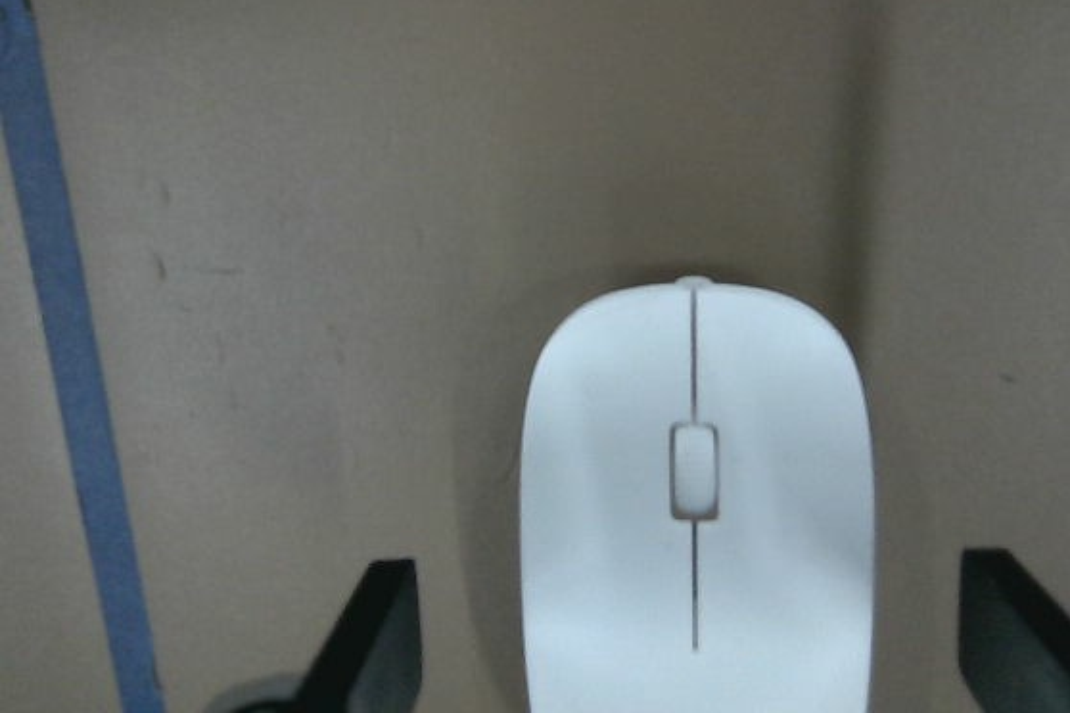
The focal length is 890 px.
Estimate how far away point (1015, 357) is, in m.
0.152
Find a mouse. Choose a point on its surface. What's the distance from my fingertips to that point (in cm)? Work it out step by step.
Where the fingertips would meet: at (685, 580), depth: about 16.0 cm
Mouse: at (697, 453), depth: about 14.1 cm
Ahead = object depth - fingertip depth = 14.1 - 16.0 = -1.9 cm
Right of the fingertips: about 0.1 cm
Down from the fingertips: about -2.7 cm
Distance = sqrt(ahead^2 + right^2 + down^2) = sqrt((-1.9)^2 + 0.1^2 + (-2.7)^2) = 3.3 cm
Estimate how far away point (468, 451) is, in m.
0.167
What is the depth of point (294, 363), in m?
0.165
